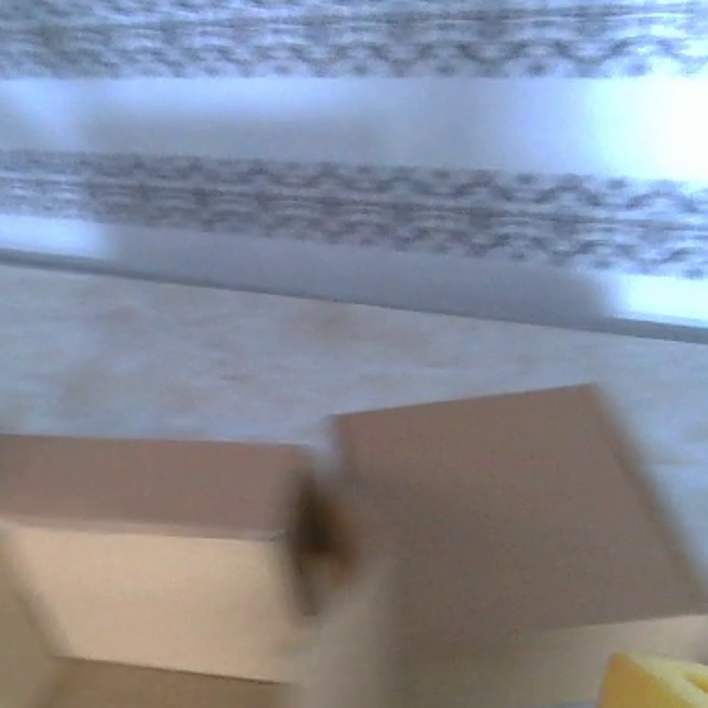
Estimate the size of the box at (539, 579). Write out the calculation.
Actual span: about 16.2 cm
Edge pixels: (497, 397), (568, 700)
Apparent span = sqrt((568 - 497)^2 + (700 - 397)^2) = 311 px
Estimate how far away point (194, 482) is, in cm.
25.5
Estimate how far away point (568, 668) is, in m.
0.314
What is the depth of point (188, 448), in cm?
26.6
